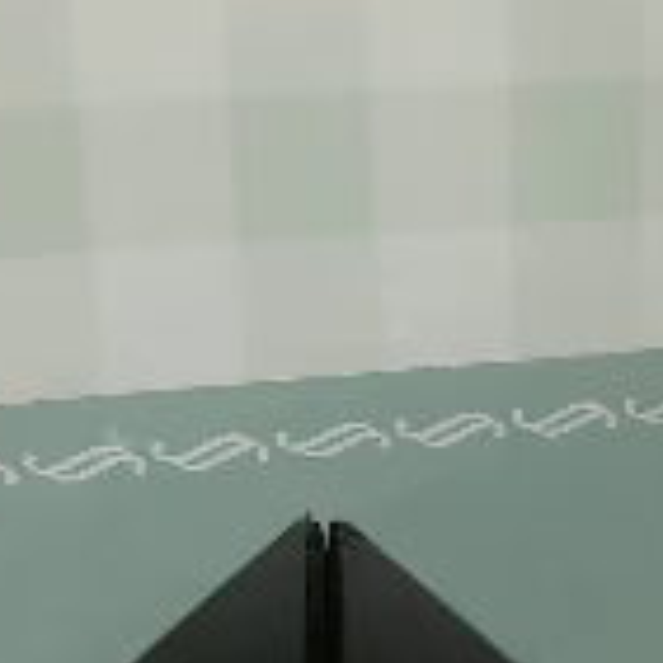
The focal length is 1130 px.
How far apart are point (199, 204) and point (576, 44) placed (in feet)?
0.375

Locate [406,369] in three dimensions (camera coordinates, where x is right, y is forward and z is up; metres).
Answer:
(0.021, 0.322, -0.011)

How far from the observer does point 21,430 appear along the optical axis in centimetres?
30.8

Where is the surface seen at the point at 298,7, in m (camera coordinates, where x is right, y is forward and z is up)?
(-0.009, 0.307, 0.087)

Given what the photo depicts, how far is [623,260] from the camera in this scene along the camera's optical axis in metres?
0.328

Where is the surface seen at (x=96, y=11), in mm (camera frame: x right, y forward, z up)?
(-61, 300, 83)

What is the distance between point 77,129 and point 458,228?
0.351 ft

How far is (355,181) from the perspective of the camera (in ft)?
1.031

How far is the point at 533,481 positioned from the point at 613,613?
0.164 feet

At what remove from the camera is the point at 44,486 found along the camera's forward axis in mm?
311

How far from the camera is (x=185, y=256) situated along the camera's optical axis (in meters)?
0.310

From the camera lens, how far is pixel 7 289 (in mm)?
303

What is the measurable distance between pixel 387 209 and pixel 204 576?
11.6cm

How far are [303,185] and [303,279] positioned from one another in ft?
0.084

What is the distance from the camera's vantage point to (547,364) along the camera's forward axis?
328 millimetres

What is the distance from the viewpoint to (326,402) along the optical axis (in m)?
0.320

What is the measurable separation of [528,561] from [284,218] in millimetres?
125

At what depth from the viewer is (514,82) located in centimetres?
31.8
